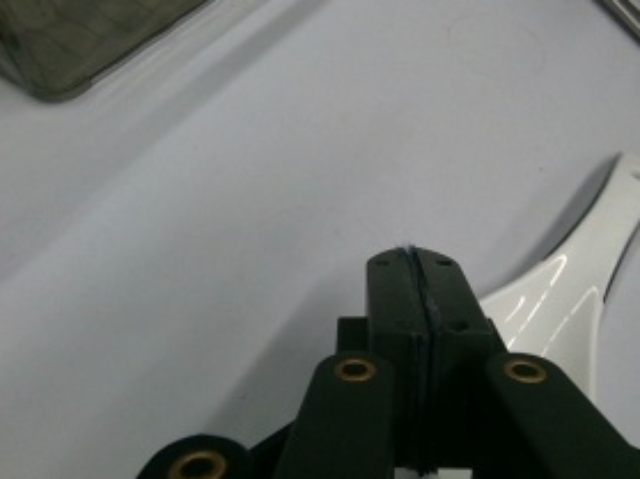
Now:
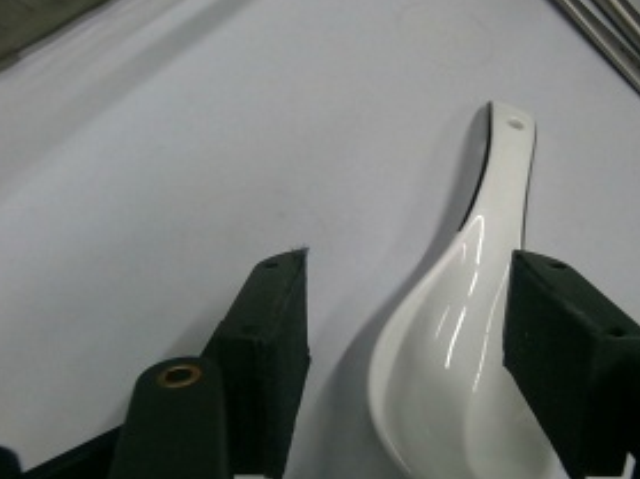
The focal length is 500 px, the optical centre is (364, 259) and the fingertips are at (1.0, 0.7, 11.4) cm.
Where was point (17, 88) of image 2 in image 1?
[90, 112]
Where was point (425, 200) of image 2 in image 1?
[479, 217]
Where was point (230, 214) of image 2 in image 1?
[288, 231]
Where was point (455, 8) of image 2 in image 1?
[505, 18]
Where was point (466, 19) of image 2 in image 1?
[517, 29]
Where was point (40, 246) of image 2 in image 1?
[112, 263]
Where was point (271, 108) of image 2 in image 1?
[325, 126]
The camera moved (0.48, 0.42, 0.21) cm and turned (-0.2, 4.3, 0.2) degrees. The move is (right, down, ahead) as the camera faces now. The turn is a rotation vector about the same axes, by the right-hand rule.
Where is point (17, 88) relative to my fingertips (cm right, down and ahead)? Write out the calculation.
Same point in image 1: (90, 112)
Lens distortion: small, but there's too little parallax to triangulate reliably
Estimated depth: about 14.2 cm
Right of the camera: about -10.0 cm
Down from the camera: about -4.9 cm
From the fingertips = (right, down, depth) - fingertips = (-10.0, -4.9, 14.2) - (1.0, 0.7, 11.4) = (-11.0, -5.6, 2.8) cm
Would closing now pinch that exact spot? no
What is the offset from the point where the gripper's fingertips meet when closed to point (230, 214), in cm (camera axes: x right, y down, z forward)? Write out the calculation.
Same point in image 1: (288, 231)
Lens distortion: small
Corrected for the turn = (288, 231) rotated by (0.2, -4.3, -0.2) degrees = (249, 229)
Parallax in x = 249 - 230 = 19 px
Pixels from centre = 249 - 364 = -115 px
Depth = (focal length * move right - pixels from centre * move ahead) / parallax = (500 * 0.48 - (-115) * 0.21) / 19 = (240 - (-24.15)) / 19 = 264.15 / 19 = 13.9 cm
Right of the camera = (x - centre x) * depth / focal length = (230 - 364) * 13.9 / 500 = -3.7 cm
Down from the camera = (y - centre y) * depth / focal length = (214 - 259) * 13.9 / 500 = -1.3 cm
From the fingertips = (right, down, depth) - fingertips = (-3.7, -1.3, 13.9) - (1.0, 0.7, 11.4) = (-4.7, -2.0, 2.5) cm
Would closing now pinch that exact spot? no
